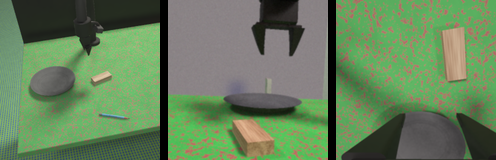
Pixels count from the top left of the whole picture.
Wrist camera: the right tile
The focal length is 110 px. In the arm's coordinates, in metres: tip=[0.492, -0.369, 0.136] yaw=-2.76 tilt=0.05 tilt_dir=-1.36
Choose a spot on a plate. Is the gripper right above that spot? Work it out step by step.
Plate: at (430, 137)
Spot straight below the gripper: (426, 78)
Error right in the picture ~ 0.008 m
Error up in the picture ~ -0.157 m
Picture right, in the arm's axes = (cos(yaw), sin(yaw)) = (cos(-2.76), sin(-2.76)) = (-0.928, -0.372)
Picture up, in the arm's axes = (-sin(yaw), cos(yaw)) = (0.372, -0.928)
Move = error right * picture right + error up * picture up = 0.008 * (-0.928, -0.372) + (-0.157) * (0.372, -0.928) = (-0.066, 0.143) m
Goal = tip + move = (0.492, -0.369) + (-0.066, 0.143) = (0.426, -0.226) m
Distance to move = sqrt((-0.066)**2 + 0.143**2) = 0.157 m
Lined up (within 0.02 m)? 0.157 >= 0.02, so no
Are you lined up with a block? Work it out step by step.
Block: at (454, 53)
Spot straight below the gripper: (426, 78)
Error right in the picture ~ 0.052 m
Error up in the picture ~ 0.054 m
Picture right, in the arm's axes = (cos(yaw), sin(yaw)) = (cos(-2.76), sin(-2.76)) = (-0.928, -0.372)
Picture up, in the arm's axes = (-sin(yaw), cos(yaw)) = (0.372, -0.928)
Move = error right * picture right + error up * picture up = 0.052 * (-0.928, -0.372) + 0.054 * (0.372, -0.928) = (-0.028, -0.069) m
Goal = tip + move = (0.492, -0.369) + (-0.028, -0.069) = (0.464, -0.438) m
Distance to move = sqrt((-0.028)**2 + (-0.069)**2) = 0.074 m
Lined up (within 0.02 m)? 0.074 >= 0.02, so no
